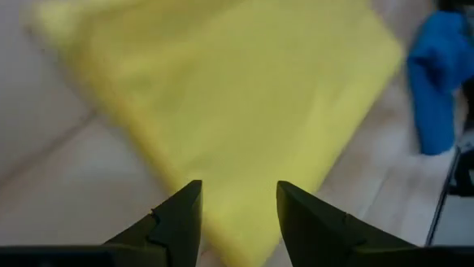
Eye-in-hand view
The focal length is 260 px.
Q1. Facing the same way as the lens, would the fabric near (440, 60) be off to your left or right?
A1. right

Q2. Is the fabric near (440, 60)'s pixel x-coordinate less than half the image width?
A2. no

